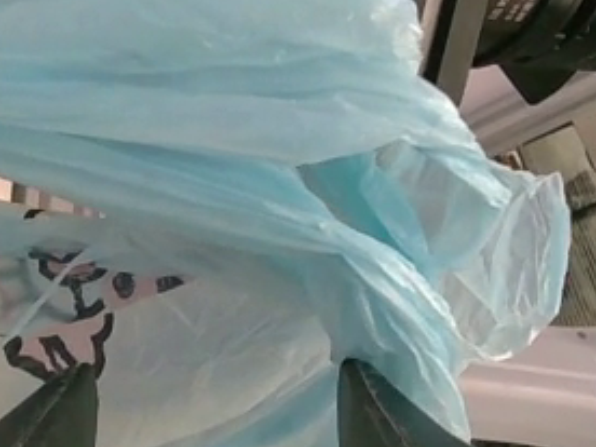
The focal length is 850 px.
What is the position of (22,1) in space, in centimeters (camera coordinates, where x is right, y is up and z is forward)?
(-3.8, 3.1, 11.6)

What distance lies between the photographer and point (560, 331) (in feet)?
1.42

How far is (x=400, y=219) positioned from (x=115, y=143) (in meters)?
0.05

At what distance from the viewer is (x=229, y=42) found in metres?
0.12

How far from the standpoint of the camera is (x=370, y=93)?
126mm

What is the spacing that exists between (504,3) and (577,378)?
26.1cm

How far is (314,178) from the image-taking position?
0.14m

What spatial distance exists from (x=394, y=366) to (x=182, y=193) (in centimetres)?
4.5

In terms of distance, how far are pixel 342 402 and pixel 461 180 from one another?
0.04 metres

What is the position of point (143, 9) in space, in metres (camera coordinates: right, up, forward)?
(-0.021, 0.029, 0.117)

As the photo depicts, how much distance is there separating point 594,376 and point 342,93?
339 millimetres

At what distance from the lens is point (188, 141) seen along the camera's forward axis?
0.392 ft

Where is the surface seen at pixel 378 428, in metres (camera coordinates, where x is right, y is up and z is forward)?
(0.011, -0.028, 0.115)

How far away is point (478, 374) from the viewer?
39.5 centimetres

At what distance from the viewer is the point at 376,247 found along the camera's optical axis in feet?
0.43

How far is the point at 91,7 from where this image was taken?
11.6cm

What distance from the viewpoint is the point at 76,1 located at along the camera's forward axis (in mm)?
116
